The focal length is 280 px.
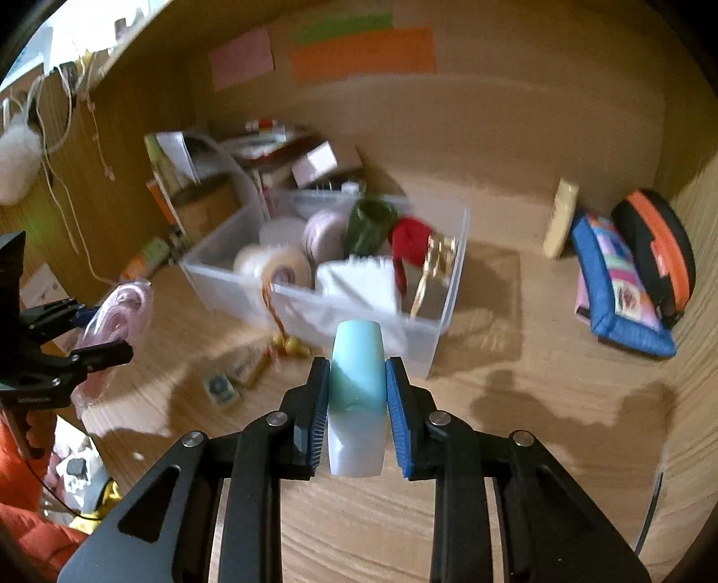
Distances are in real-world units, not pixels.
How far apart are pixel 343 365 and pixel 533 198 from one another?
13.51 inches

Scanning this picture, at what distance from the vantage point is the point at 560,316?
0.749 ft

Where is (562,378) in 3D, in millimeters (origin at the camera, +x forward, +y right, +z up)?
(184, 179, -69)

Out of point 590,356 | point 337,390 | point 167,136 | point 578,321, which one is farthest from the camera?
point 167,136

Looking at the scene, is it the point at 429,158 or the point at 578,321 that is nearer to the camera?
the point at 578,321

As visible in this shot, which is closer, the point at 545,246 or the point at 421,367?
the point at 421,367

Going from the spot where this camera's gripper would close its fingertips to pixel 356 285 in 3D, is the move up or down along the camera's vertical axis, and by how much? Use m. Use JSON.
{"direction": "up", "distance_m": 0.047}

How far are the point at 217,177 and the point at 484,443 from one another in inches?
16.22

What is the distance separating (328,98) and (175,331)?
37.1 cm

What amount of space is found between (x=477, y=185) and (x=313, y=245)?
0.23 m

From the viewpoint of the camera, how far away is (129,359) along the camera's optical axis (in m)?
0.15

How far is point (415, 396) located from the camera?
89 mm

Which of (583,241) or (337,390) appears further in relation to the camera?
(583,241)

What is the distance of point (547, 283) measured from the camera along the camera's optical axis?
0.863 feet

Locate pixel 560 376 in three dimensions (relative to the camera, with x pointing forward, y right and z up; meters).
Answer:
(0.185, 0.178, -0.068)

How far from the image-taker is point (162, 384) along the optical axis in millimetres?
231

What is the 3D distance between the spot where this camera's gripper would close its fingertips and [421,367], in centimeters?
8.7

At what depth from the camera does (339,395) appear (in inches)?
4.10

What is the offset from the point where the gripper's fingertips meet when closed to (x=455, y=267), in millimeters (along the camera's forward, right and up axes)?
(62, 71, 59)

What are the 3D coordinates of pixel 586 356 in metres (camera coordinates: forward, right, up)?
(0.190, 0.219, -0.054)

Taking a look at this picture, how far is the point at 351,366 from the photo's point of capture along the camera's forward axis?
111 mm

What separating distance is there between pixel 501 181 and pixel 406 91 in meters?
0.17

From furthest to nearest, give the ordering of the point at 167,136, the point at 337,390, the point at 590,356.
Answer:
the point at 167,136 → the point at 590,356 → the point at 337,390

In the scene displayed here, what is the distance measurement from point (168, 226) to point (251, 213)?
0.26 meters

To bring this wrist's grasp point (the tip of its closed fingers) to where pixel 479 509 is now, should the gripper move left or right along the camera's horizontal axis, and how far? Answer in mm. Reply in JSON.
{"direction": "right", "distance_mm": 25}

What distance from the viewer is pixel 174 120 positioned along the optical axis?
370mm

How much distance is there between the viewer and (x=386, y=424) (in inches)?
4.12
